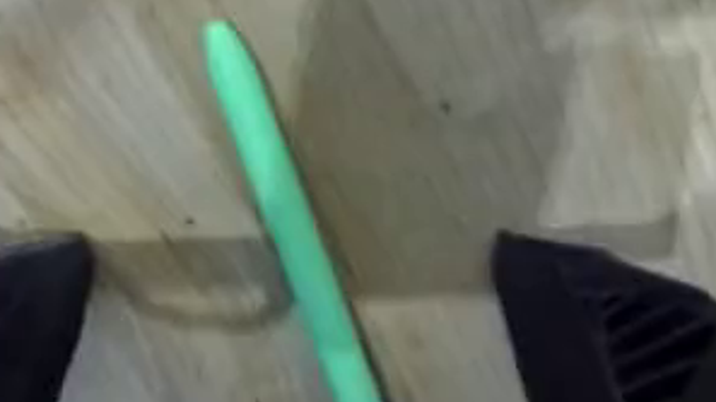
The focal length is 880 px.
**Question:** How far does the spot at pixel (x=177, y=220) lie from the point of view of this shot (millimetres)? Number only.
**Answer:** 199

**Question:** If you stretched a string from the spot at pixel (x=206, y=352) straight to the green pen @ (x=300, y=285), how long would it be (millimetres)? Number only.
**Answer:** 34

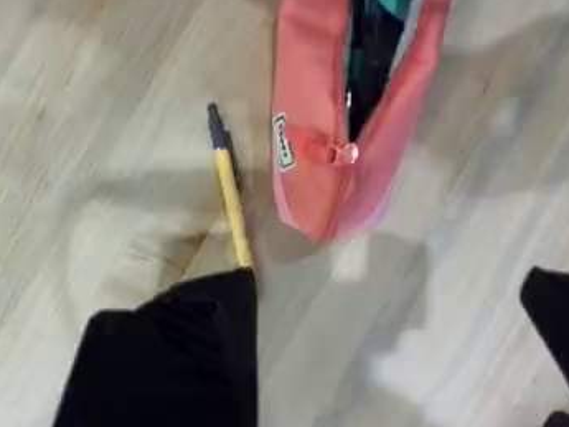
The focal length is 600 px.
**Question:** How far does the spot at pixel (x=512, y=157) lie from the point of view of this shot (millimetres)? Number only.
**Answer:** 458

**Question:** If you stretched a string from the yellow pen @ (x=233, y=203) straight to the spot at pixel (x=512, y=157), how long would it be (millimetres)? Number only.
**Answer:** 211

